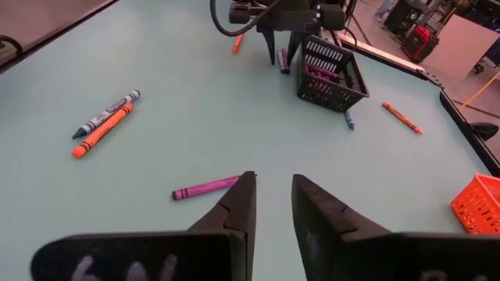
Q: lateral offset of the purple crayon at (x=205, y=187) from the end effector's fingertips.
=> 5.8 centimeters left.
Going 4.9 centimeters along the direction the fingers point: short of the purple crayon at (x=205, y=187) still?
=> Yes.
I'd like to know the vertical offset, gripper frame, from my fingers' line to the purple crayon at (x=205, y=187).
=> 6.9 centimeters down.
